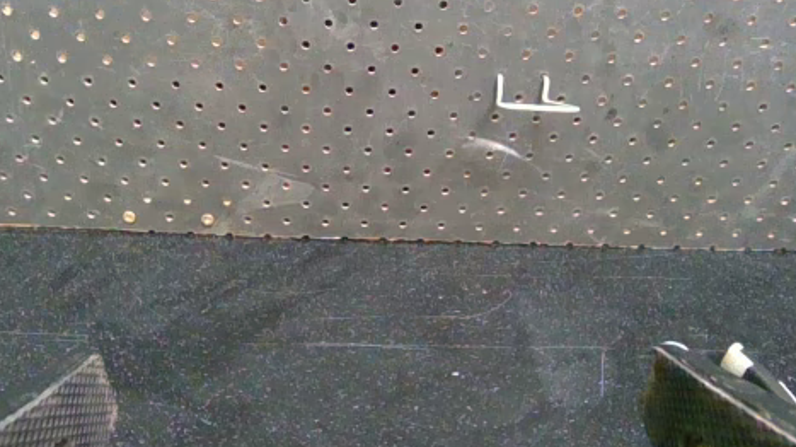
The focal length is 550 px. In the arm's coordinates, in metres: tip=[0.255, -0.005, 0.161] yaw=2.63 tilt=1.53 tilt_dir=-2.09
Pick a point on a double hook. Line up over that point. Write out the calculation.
Double hook: at (527, 106)
Where the gripper would land: below the image
Gap right in the image ~ 0.088 m
Gap up in the image ~ 0.256 m
Image right, in the arm's axes = (cos(yaw), sin(yaw)) = (cos(2.63), sin(2.63)) = (-0.872, 0.490)
Image up, in the arm's axes = (-sin(yaw), cos(yaw)) = (-0.490, -0.872)
Move = gap right * image right + gap up * image up = 0.088 * (-0.872, 0.490) + 0.256 * (-0.490, -0.872) = (-0.202, -0.180) m
Target = tip + move = (0.255, -0.005) + (-0.202, -0.180) = (0.053, -0.185) m
Distance to move = sqrt((-0.202)**2 + (-0.180)**2) = 0.271 m
Lined up before moving (within 0.02 m)? 0.271 >= 0.02, so no
